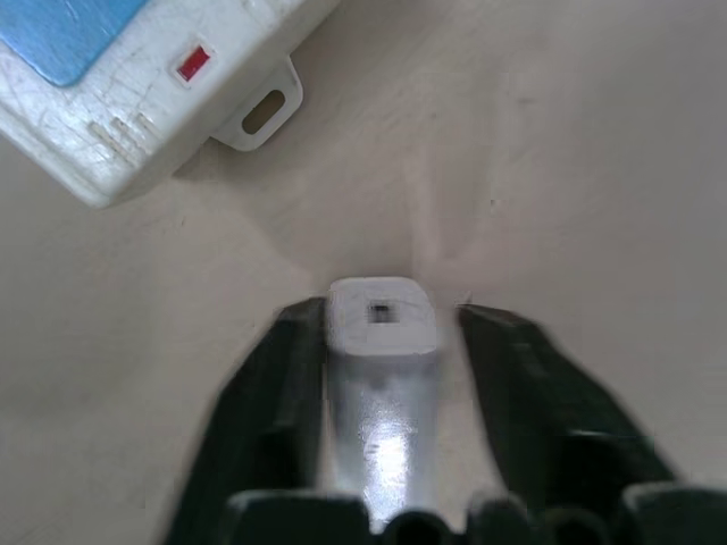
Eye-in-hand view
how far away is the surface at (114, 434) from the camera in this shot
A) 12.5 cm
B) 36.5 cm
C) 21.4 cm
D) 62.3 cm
A) 12.5 cm
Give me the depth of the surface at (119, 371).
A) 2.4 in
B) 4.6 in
B) 4.6 in
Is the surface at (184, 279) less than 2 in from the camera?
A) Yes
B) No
B) No
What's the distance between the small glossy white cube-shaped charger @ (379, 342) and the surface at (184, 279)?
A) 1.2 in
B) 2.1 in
B) 2.1 in
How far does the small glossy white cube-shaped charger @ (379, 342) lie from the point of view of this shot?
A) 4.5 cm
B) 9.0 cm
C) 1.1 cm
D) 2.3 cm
B) 9.0 cm
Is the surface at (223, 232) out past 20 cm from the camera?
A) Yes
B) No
B) No
